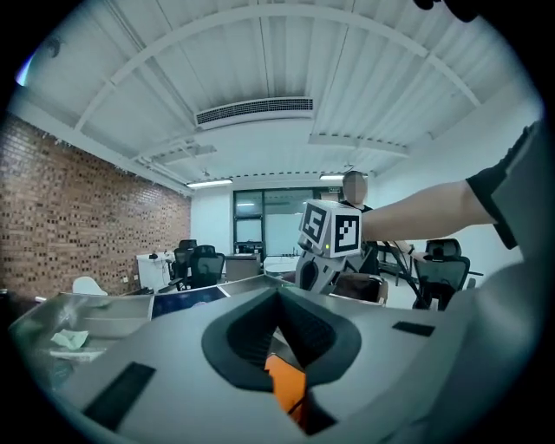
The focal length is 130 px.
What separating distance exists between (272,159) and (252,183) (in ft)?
5.571

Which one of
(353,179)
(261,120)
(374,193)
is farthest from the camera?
(374,193)

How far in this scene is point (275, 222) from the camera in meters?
4.912

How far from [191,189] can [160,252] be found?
2.676 m

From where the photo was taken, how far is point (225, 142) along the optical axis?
2.120m

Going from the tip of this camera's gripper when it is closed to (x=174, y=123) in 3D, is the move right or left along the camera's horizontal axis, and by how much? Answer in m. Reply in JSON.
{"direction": "left", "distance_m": 1.958}

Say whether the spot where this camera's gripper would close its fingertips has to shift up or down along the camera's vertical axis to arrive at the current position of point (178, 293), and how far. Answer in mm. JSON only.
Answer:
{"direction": "down", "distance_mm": 203}

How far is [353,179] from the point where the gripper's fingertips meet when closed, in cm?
135.1

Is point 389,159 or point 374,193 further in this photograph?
point 374,193

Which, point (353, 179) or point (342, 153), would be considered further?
point (342, 153)

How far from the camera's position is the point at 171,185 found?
3537mm

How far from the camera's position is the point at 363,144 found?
254.6 cm

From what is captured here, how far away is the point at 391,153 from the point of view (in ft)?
8.499

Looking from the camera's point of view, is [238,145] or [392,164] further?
[392,164]

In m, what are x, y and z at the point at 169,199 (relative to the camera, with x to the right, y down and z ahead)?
(-3.734, -0.715, 3.647)

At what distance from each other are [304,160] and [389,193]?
9.573ft

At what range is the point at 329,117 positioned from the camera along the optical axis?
2.018m

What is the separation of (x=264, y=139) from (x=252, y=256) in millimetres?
2953

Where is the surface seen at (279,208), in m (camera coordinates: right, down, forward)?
(-0.008, -0.438, 4.932)

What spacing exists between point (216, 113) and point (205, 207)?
4.030m

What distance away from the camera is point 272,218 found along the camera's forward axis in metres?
4.918

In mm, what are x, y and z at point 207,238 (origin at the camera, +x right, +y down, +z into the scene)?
(-2795, 697, 4681)

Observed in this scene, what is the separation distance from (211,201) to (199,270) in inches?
141.32

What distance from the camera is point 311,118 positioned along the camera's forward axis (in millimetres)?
1651

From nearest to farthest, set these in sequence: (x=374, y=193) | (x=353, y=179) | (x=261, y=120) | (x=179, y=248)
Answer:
(x=353, y=179)
(x=261, y=120)
(x=179, y=248)
(x=374, y=193)

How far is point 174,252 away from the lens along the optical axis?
2.149 meters

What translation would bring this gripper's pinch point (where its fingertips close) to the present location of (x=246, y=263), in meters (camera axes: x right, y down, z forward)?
(-0.967, 1.196, 3.517)
